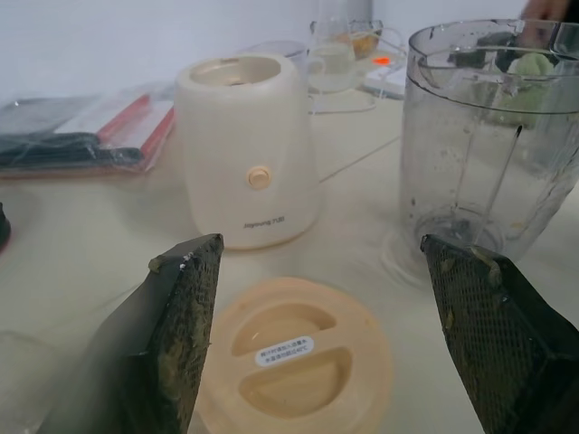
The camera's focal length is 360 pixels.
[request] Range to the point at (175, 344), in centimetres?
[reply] 6.2 cm
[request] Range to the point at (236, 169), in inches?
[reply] 11.3 in
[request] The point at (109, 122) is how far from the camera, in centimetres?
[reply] 44.9 cm
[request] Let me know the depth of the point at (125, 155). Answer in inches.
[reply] 17.3 in
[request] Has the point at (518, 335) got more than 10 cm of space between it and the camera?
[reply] nope
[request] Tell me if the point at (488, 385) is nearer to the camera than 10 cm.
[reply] yep
